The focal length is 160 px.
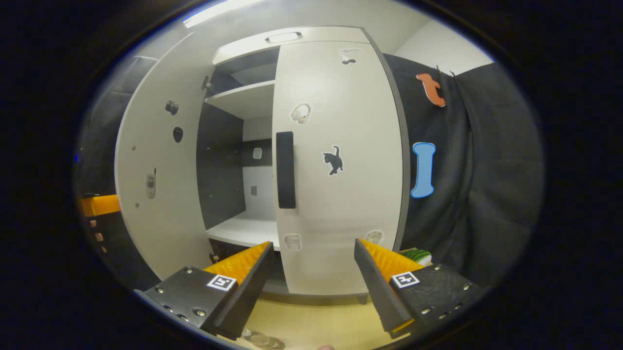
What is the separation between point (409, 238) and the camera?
679mm

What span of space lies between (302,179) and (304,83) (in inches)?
8.81

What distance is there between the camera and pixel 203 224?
34.1 centimetres

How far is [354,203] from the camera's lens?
0.272 meters

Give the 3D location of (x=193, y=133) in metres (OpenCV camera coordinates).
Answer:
(-0.313, -0.137, 0.305)

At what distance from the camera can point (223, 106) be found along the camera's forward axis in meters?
0.406

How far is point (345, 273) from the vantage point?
11.34 inches

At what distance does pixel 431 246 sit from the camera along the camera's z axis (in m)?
0.667

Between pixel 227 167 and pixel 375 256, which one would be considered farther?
pixel 227 167

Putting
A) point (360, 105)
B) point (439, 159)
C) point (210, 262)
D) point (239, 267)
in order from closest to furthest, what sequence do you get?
point (239, 267) → point (360, 105) → point (210, 262) → point (439, 159)

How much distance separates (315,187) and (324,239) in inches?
4.71

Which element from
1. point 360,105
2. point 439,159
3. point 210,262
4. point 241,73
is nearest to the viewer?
point 360,105

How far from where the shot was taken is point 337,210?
0.906 feet

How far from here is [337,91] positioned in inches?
10.20

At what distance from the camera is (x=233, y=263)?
93mm

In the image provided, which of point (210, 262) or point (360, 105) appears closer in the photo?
point (360, 105)

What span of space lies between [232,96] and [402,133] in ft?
1.507

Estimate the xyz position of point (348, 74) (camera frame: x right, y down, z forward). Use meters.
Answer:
(0.078, -0.254, 0.253)

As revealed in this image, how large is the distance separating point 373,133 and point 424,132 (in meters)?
0.578

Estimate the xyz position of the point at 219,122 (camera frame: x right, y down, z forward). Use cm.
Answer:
(-31.8, -22.2, 43.1)

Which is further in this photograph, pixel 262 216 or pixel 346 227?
pixel 262 216

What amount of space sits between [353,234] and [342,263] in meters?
0.087

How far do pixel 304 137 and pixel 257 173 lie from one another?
1.288 feet
